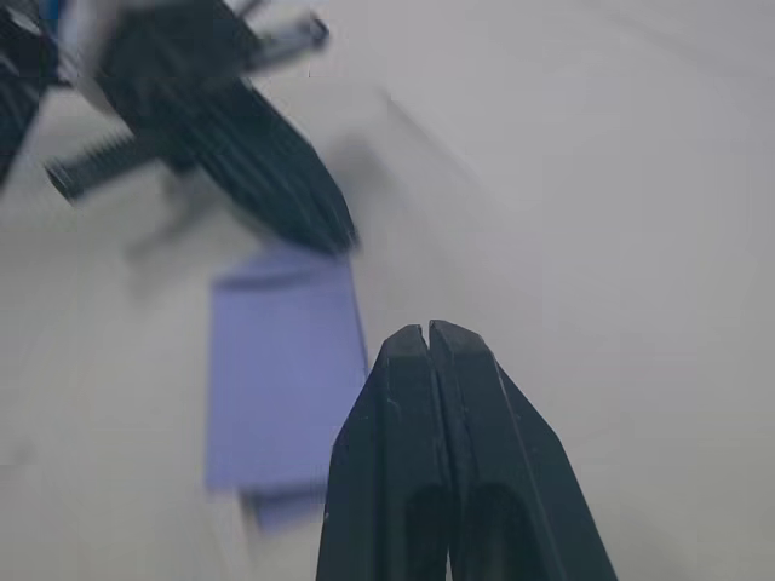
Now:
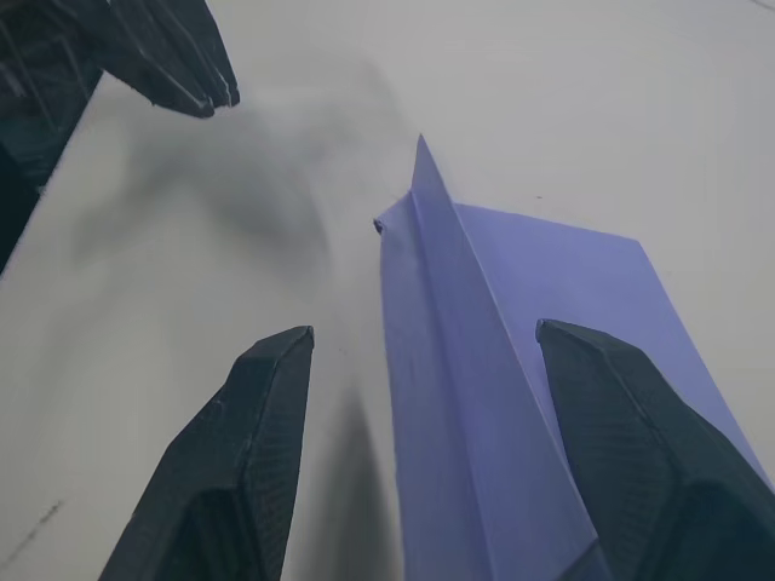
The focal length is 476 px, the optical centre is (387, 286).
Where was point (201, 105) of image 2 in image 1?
moved
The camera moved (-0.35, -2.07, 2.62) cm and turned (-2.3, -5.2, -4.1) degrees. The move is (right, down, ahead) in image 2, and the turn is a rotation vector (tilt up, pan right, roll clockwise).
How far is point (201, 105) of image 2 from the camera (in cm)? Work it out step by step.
In image 1: it moved, so can't triangulate
Depth ≈ 10.9 cm
